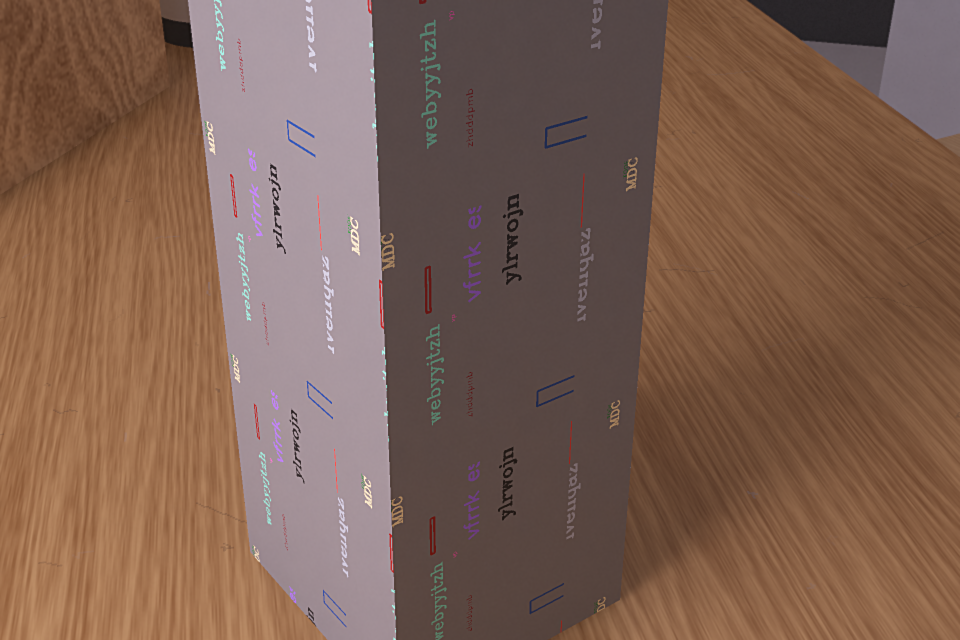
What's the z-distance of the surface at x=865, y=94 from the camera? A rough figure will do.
666 millimetres.

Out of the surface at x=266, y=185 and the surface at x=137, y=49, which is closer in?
The surface at x=266, y=185.

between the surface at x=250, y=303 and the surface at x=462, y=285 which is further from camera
The surface at x=250, y=303.

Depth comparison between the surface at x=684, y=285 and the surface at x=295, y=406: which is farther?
The surface at x=684, y=285.

